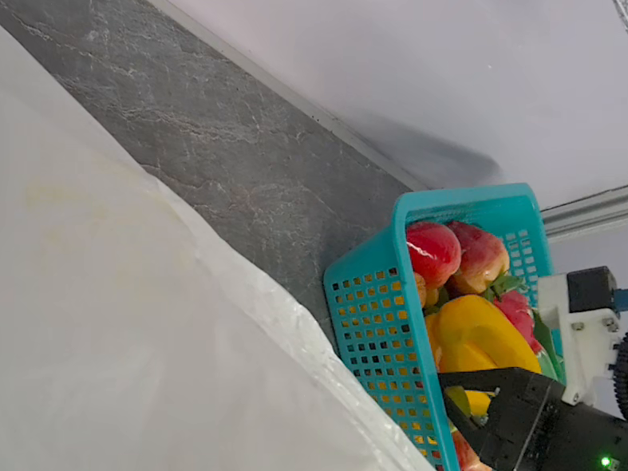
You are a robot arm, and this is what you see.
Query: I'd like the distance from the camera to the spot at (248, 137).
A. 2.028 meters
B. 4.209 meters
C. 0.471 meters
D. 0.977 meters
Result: C.
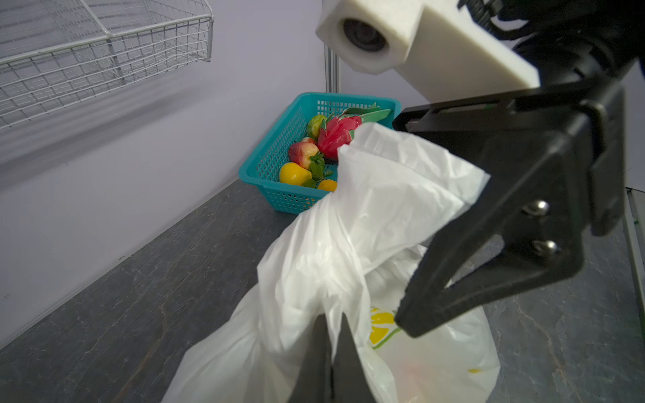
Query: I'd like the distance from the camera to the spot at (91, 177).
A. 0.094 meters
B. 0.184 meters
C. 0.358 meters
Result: C.
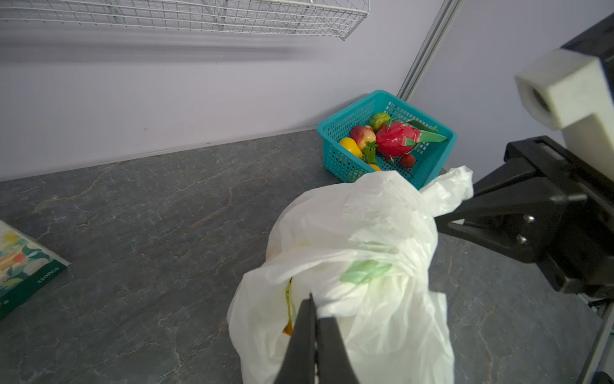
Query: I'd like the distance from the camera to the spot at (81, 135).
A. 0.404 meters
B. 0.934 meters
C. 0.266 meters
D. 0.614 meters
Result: A.
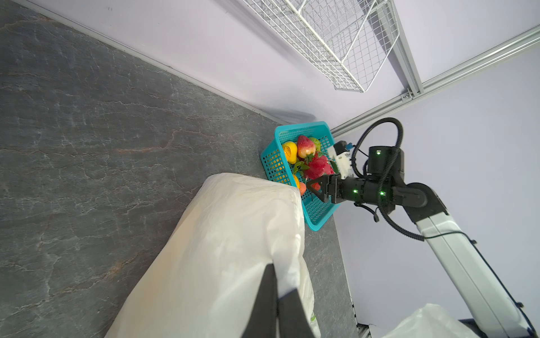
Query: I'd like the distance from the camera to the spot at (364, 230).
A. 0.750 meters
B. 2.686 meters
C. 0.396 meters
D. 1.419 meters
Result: A.
